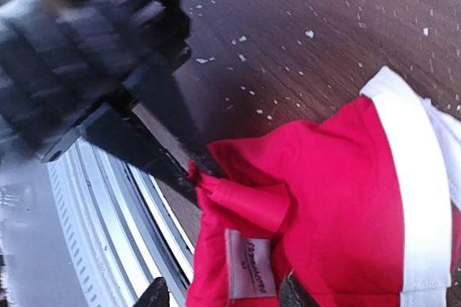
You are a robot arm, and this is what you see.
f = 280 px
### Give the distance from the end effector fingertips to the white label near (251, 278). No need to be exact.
Roughly 3 centimetres.

